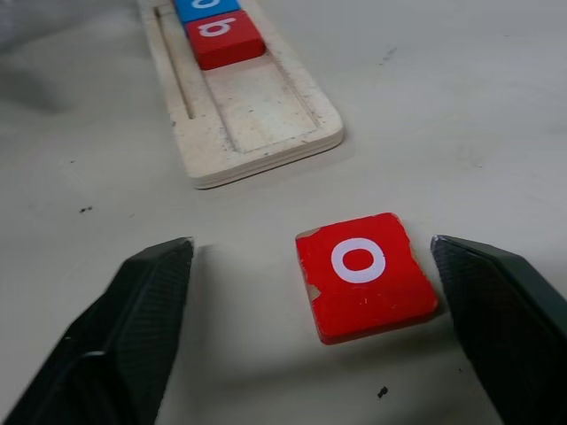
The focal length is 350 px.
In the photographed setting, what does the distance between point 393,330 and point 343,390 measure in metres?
0.021

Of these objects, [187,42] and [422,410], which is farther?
[187,42]

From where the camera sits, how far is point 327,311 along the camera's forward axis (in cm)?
8.9

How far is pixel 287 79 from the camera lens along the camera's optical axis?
0.494 ft

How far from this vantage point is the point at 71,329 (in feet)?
0.197

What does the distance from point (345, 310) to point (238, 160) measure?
0.209 feet

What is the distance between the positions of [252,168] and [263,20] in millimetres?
96

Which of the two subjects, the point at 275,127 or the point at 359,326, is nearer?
the point at 359,326

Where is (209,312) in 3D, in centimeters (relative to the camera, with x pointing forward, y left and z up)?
(10.0, 2.0, -2.9)

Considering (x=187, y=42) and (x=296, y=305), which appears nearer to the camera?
(x=296, y=305)

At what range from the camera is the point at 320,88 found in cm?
15.3

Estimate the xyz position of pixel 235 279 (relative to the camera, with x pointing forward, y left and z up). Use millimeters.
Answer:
(105, 13, -20)

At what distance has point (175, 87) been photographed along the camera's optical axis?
0.150 m

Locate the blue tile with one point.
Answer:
(205, 8)

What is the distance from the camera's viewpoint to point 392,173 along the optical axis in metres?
0.123

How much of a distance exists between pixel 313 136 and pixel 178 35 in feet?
0.327

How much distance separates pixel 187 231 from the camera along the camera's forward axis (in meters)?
0.116

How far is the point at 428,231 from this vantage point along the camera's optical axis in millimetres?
110
